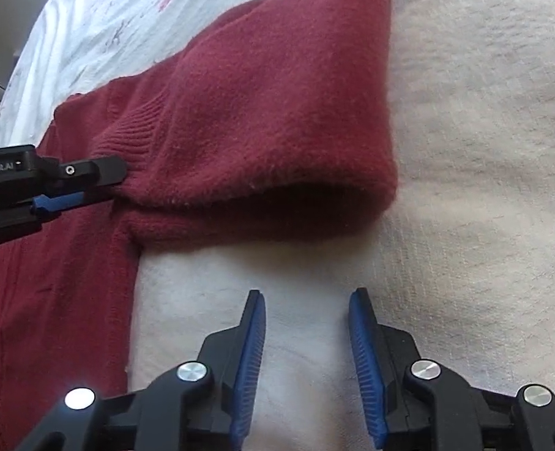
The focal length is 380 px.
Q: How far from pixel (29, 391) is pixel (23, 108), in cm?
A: The distance is about 73.1 centimeters.
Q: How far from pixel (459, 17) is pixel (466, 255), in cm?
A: The distance is about 10.5 centimeters.
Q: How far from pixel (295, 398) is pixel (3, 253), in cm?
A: The distance is about 43.2 centimeters.
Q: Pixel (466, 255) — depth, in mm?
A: About 104 millimeters.
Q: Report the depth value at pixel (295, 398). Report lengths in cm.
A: It's about 11.7 centimeters away.
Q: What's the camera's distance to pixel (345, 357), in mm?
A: The depth is 114 millimeters.
